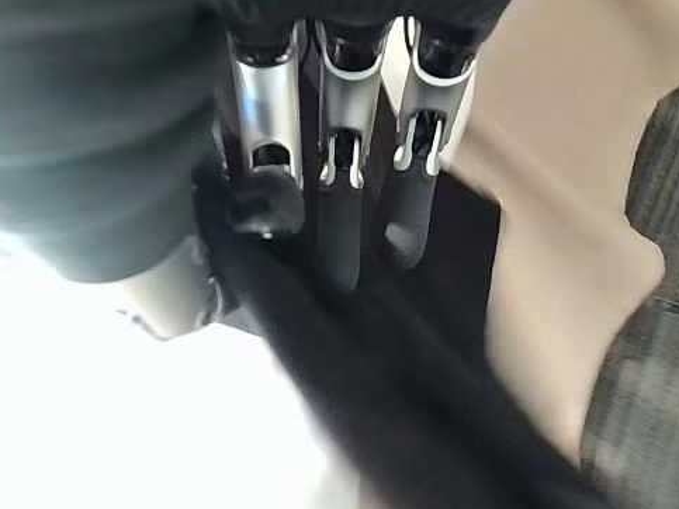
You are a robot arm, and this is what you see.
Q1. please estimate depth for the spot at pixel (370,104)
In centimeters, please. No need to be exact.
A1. The spot at pixel (370,104) sits about 11 cm away.

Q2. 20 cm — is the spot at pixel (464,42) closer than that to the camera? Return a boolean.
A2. true

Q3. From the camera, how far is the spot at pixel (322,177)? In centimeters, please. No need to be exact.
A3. The depth is 12 cm.

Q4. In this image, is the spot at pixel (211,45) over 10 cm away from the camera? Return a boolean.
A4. false

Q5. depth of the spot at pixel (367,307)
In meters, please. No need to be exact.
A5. Maybe 0.14 m.

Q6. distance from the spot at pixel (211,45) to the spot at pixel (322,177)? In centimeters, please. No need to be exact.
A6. Best guess: 6 cm.

